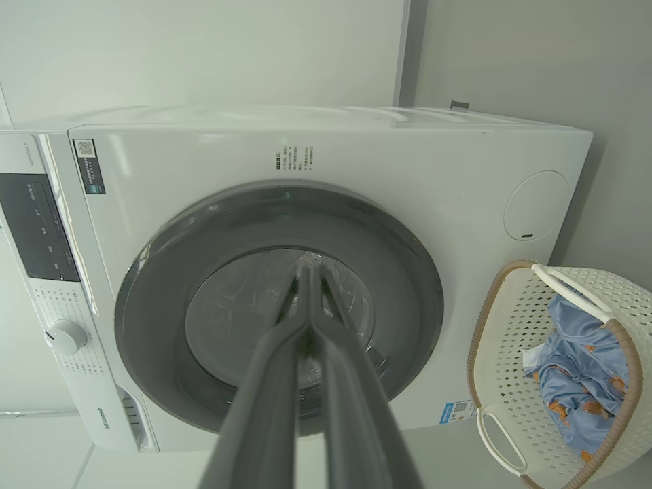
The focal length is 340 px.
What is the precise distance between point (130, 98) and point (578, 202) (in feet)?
3.441

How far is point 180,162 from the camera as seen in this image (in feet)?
1.263

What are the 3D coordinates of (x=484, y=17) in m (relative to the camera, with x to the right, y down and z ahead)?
(0.326, -0.469, 0.735)

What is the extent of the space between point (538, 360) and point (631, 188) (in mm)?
274

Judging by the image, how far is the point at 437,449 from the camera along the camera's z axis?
37.70 inches

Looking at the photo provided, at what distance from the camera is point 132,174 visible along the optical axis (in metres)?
0.375

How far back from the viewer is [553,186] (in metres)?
0.503

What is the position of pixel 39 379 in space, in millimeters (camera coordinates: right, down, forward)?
(-1132, 530, 1154)

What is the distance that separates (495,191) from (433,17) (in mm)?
688

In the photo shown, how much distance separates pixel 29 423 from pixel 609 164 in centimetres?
194.0

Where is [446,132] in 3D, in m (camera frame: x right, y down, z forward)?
(0.147, -0.139, 0.435)

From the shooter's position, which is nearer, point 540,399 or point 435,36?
point 540,399

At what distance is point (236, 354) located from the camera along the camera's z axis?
539mm

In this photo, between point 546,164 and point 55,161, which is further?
point 546,164

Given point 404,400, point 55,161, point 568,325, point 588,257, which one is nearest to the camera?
point 55,161

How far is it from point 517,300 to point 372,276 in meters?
0.241

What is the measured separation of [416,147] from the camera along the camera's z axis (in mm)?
435

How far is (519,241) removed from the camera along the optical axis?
53.0cm

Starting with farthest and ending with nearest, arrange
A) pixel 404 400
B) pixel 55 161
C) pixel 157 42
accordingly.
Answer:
pixel 157 42 > pixel 404 400 > pixel 55 161

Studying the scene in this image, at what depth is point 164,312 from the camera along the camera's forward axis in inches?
17.06

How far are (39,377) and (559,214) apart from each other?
1.697m

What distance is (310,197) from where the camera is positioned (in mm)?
387

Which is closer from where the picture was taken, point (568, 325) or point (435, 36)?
point (568, 325)
